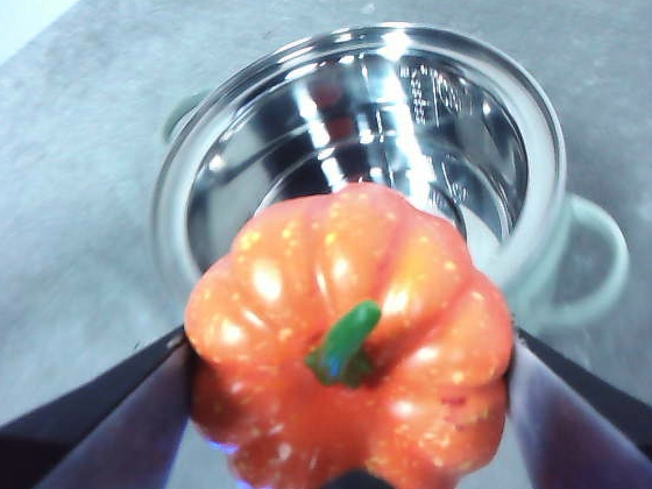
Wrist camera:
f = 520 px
Operator: Please determine how far apart the surface at (639, 5) and the surface at (245, 175) are. Measure in mm.
Robot: 423 millimeters
Operator: Find the depth of the surface at (394, 211). Measure in mm.
Robot: 124 millimeters
Operator: In this image, which is closer: the surface at (222, 303) or the surface at (533, 297)?
Robot: the surface at (222, 303)
Operator: Estimate how far from the lens the surface at (277, 456) is. Measure in mm.
Robot: 119 millimeters
